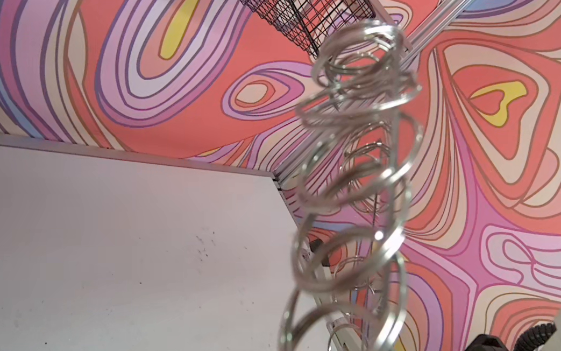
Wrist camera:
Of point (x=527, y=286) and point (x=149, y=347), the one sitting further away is point (x=527, y=286).
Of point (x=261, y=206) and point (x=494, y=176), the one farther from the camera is point (x=261, y=206).
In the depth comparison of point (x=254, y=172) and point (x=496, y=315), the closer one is point (x=496, y=315).
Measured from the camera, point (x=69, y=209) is 55.3 cm away.
